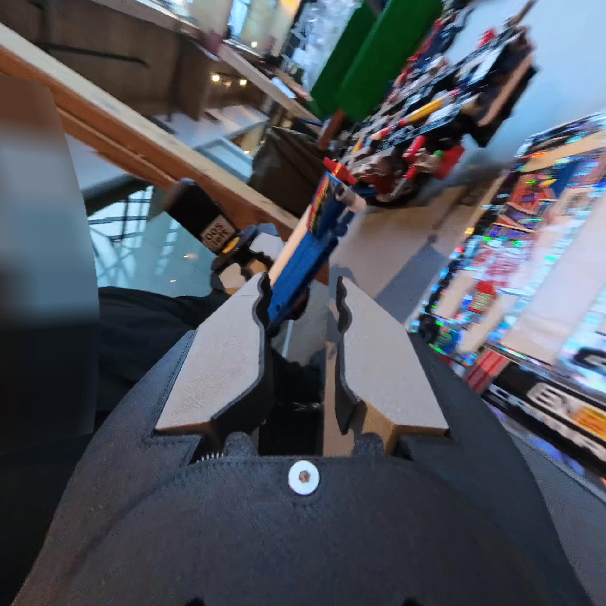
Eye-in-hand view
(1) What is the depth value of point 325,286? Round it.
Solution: 132 centimeters
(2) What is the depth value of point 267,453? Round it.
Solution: 29 centimeters
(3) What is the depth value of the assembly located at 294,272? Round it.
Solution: 16 centimeters
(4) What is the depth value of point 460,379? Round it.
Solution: 8 centimeters
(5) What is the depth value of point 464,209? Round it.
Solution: 18 centimeters
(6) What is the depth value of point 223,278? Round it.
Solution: 26 centimeters
